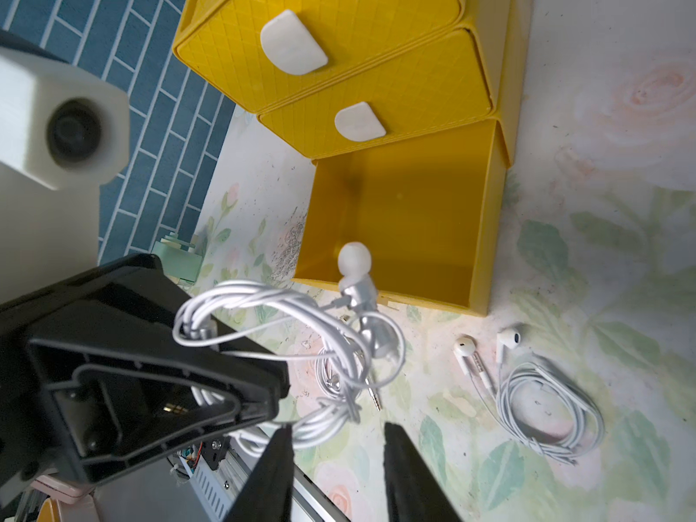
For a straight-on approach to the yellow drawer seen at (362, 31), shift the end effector 1.7 centimetres right and 12.7 centimetres up.
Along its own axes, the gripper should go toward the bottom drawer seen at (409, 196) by 8.3 centimetres right and 1.2 centimetres up.
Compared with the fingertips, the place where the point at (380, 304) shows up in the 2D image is higher.
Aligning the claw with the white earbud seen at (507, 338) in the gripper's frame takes 13.9 centimetres right and 6.1 centimetres down.
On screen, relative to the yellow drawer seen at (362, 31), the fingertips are lower.
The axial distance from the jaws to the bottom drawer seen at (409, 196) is 25.8 centimetres.
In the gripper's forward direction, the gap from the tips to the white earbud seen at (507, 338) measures 12.4 centimetres.
